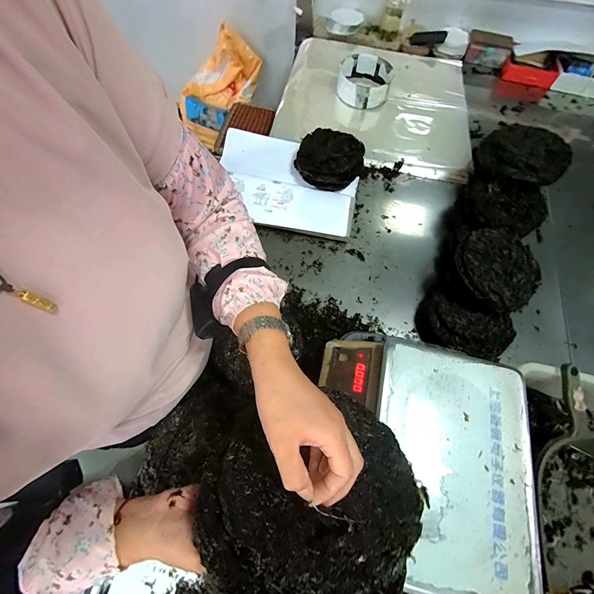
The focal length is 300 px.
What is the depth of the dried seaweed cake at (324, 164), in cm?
96.2
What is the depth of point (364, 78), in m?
1.139
